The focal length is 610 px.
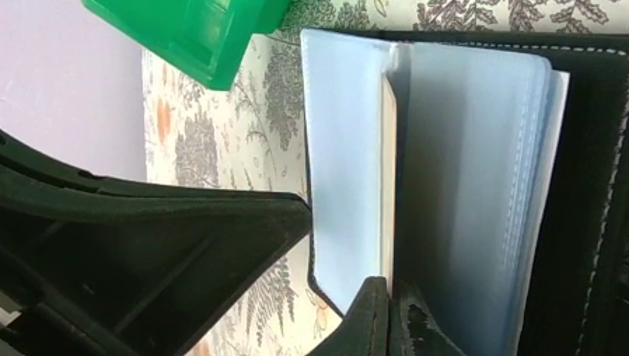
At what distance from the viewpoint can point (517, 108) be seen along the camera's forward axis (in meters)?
0.114

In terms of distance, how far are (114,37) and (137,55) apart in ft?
0.100

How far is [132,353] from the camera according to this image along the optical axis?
21.3 cm

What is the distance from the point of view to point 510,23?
13.7cm

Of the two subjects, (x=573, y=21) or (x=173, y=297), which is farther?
(x=173, y=297)

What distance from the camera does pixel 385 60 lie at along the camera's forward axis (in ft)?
0.505

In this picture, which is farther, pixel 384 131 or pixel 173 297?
pixel 173 297

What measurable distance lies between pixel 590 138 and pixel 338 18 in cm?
13.7

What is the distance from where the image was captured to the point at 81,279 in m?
0.210

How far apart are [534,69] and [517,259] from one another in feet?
0.119

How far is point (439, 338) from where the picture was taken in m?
0.100

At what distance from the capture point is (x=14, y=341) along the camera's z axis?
19.9cm

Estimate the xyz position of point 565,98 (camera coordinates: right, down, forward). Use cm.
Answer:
(4.5, -1.4, 10.6)

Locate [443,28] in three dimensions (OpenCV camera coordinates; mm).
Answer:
(35, -40, 163)

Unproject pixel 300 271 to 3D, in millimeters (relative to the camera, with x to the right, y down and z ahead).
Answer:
(-5, 42, 272)

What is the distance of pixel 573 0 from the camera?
0.119 metres

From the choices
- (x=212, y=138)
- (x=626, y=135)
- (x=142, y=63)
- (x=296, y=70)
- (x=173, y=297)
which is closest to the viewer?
(x=626, y=135)

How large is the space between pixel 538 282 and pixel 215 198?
13.5cm

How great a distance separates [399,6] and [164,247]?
11.3 cm

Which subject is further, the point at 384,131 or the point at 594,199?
the point at 384,131

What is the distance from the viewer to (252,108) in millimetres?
325

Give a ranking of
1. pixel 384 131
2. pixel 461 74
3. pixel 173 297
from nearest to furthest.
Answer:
pixel 461 74, pixel 384 131, pixel 173 297

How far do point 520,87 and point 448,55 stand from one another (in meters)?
0.025
